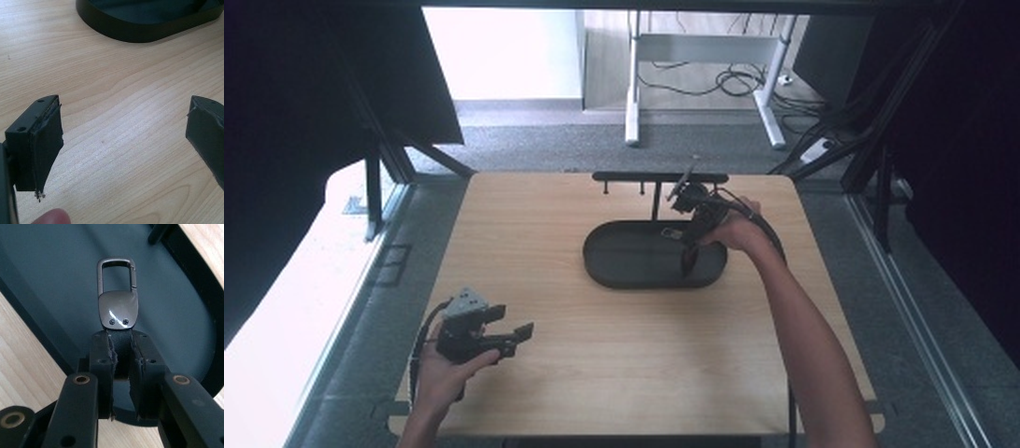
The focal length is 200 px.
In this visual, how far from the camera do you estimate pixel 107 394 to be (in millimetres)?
79

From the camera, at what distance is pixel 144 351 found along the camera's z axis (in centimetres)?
8.6

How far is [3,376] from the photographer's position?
0.19m

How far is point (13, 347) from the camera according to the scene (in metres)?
0.19

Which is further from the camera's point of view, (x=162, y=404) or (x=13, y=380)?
(x=13, y=380)

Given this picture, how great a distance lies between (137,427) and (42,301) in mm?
159

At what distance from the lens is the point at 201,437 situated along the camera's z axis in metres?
0.05

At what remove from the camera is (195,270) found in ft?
0.64

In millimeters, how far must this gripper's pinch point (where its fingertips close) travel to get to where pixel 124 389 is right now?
104

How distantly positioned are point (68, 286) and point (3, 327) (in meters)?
0.07

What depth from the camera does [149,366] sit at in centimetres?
7.7

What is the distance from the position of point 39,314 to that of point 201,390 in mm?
167

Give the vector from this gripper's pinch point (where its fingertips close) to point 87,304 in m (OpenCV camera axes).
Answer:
(-0.027, -0.037, 0.086)

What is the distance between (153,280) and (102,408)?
157 mm

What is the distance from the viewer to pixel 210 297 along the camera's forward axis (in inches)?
7.88

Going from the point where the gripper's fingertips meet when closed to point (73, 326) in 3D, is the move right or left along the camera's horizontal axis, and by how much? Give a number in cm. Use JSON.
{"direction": "left", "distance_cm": 4.1}

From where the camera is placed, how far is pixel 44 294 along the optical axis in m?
0.19

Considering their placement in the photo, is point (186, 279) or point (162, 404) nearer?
point (162, 404)

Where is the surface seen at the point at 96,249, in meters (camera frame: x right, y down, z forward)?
(-0.015, -0.085, 0.198)

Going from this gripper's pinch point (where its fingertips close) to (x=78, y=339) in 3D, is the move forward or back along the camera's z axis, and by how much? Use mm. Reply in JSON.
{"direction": "forward", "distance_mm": 86}

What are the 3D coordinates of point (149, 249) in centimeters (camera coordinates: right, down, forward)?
(3.7, -8.6, 20.2)

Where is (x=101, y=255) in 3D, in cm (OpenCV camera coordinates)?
(-1.1, -7.9, 19.8)

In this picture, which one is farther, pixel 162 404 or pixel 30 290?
pixel 30 290

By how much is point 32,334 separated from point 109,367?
0.14 meters
